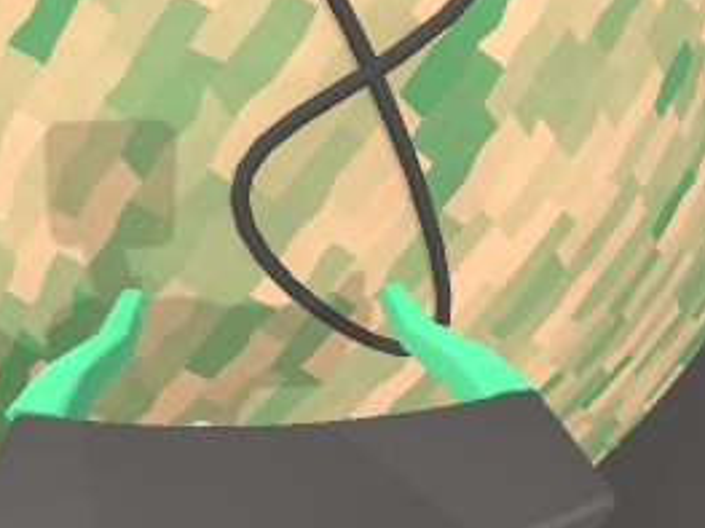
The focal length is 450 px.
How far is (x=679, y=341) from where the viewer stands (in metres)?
0.295

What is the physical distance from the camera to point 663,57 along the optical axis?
0.180m

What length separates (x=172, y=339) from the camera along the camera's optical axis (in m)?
0.179

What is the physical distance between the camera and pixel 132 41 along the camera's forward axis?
12.3cm

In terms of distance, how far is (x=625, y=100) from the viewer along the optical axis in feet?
0.603

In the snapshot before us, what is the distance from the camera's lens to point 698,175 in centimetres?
22.3

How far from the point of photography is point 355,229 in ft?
0.574

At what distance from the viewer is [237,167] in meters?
0.148

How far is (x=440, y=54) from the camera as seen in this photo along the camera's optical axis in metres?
0.152

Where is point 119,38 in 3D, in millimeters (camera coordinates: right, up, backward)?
(-75, 74, -121)

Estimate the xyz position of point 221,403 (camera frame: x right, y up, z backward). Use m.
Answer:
(-0.059, -0.067, -0.201)

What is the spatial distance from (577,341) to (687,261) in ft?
0.339

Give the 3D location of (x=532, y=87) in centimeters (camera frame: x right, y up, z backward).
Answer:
(7.7, 6.8, -16.8)

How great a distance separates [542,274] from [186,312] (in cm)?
16.6
